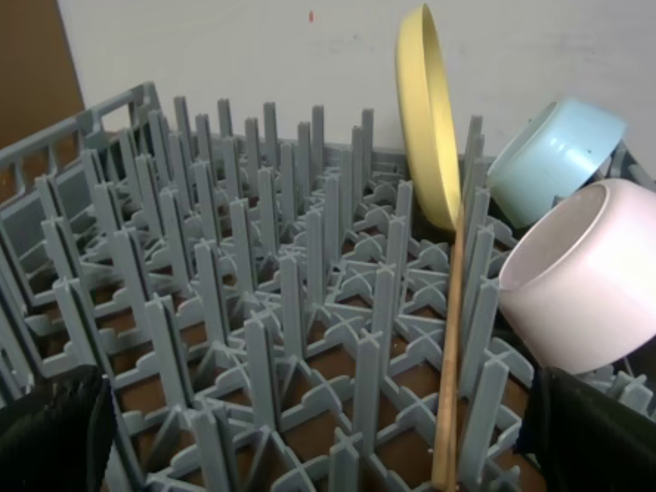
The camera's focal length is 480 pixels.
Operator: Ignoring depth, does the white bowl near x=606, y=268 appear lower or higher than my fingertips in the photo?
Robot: higher
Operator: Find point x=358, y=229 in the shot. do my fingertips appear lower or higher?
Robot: lower
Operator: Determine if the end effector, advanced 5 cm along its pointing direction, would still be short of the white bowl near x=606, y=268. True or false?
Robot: true
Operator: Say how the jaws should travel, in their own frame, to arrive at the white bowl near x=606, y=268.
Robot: 13.9 cm right, then 4.4 cm down, then 12.2 cm forward
